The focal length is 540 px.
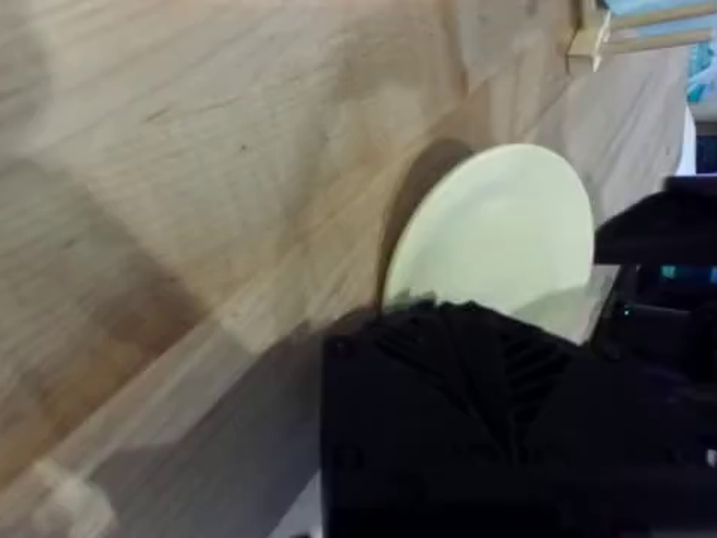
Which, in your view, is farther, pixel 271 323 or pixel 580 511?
pixel 271 323

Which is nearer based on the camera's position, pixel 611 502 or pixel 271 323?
pixel 611 502

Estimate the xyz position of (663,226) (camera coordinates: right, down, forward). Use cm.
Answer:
(15.2, -2.1, 28.8)

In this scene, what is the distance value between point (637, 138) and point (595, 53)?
0.270 metres

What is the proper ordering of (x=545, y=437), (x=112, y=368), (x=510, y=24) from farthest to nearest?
(x=510, y=24), (x=545, y=437), (x=112, y=368)

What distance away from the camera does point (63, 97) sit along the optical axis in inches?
3.76

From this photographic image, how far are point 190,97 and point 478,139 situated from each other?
0.164 meters

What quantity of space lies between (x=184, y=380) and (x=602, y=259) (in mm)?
235

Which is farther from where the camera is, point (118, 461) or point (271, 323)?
point (271, 323)

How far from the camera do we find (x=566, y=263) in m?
0.227

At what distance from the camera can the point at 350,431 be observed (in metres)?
0.134

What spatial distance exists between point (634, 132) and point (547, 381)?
0.483m

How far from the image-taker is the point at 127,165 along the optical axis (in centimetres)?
10.8

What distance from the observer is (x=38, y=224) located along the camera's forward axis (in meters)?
0.094

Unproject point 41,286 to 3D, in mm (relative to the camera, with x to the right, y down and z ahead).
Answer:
(-59, 3, 96)

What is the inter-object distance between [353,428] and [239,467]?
1.44 inches

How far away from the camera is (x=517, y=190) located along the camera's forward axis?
0.208 meters

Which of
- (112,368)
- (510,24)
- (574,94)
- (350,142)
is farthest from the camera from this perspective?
(574,94)

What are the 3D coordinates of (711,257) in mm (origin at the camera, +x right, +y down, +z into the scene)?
(175, -5, 288)

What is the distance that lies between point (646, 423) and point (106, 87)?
14.8 centimetres

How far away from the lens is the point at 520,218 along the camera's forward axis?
21.3cm

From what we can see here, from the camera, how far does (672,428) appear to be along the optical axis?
14.3 cm

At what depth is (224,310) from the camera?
0.443ft
